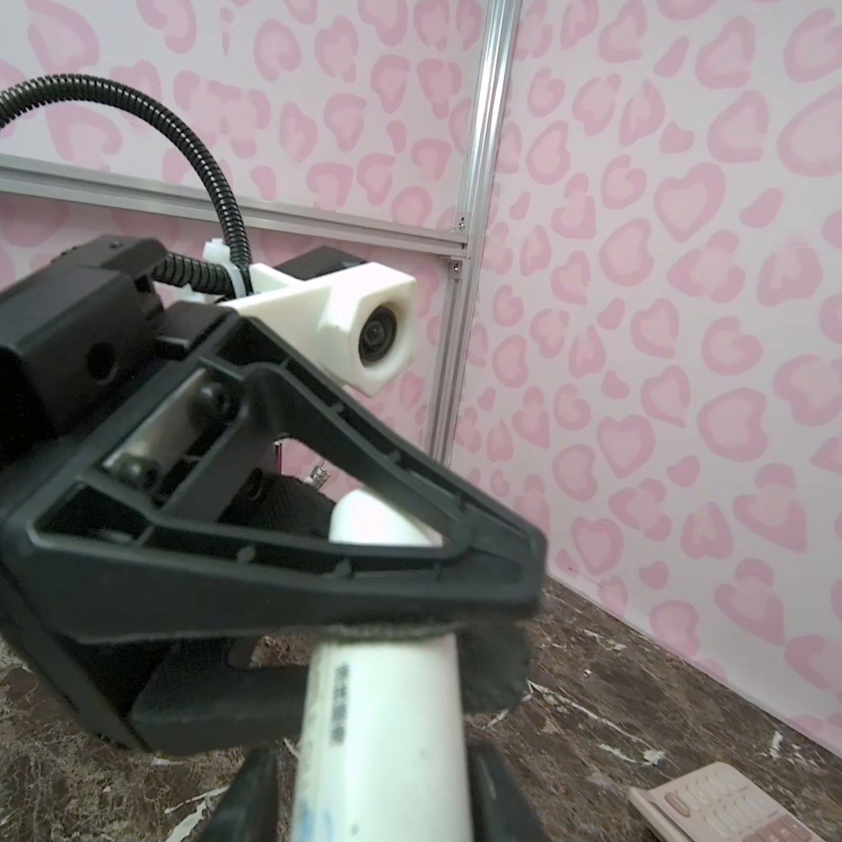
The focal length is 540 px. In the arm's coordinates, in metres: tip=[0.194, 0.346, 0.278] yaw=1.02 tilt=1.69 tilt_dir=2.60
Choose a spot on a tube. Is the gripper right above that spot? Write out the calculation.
Tube: pixel (379, 719)
Where the gripper would land: (364, 736)
Offset right in the picture ≈ 0.000 m
Offset up in the picture ≈ -0.012 m (as if seen from straight overhead; perspective puts the point's pixel above the landing spot)
Picture right, in the arm's axes = (cos(yaw), sin(yaw)) = (cos(1.02), sin(1.02)) = (0.523, 0.852)
Picture up, in the arm's axes = (-sin(yaw), cos(yaw)) = (-0.852, 0.523)
Move = offset right × picture right + offset up × picture up = 0.000 × (0.523, 0.852) + (-0.012) × (-0.852, 0.523) = (0.010, -0.006) m
New position = tip + move = (0.194, 0.346) + (0.010, -0.006) = (0.204, 0.340) m
Length of the move = √(0.010² + (-0.006)²) = 0.012 m
Lined up (within 0.02 m)? 0.012 < 0.02, so yes
